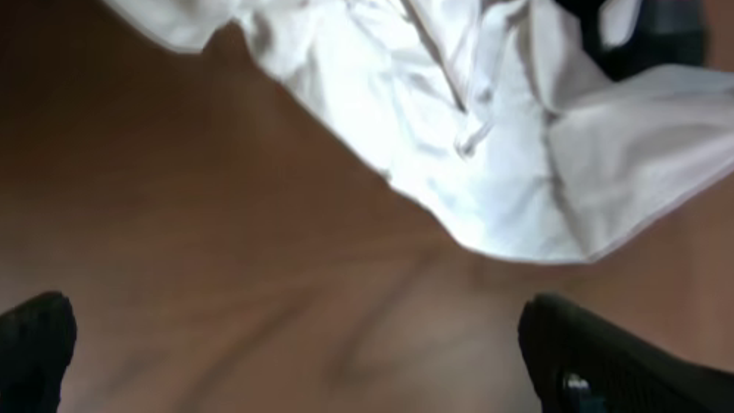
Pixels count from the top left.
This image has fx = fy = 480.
The gripper must shift which way to line up with the white garment near (547, 156), left or right? Answer: right
How far is the white garment near (547, 156) beyond where the jaws currently end, along the gripper axis, in metres? A rough figure will do. Answer: around 0.28m
